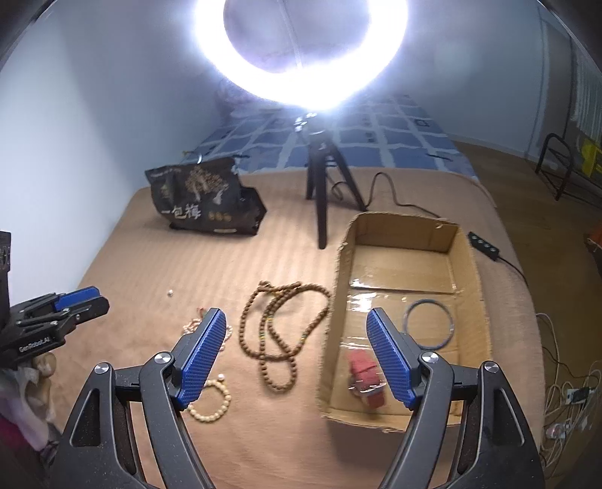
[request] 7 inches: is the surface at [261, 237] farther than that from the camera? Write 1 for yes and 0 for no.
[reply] 1
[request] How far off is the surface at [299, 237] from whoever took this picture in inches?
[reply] About 15.4 inches.
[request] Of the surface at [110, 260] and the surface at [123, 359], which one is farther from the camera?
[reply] The surface at [110, 260].
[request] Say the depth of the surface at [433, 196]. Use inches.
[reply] About 16.0 inches.
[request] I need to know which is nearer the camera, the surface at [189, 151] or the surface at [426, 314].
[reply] The surface at [426, 314].
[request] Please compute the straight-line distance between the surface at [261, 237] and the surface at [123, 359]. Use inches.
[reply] About 13.0 inches.
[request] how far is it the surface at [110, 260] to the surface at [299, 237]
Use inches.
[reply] About 18.7 inches.
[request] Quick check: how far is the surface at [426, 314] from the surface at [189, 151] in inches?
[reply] About 38.8 inches.
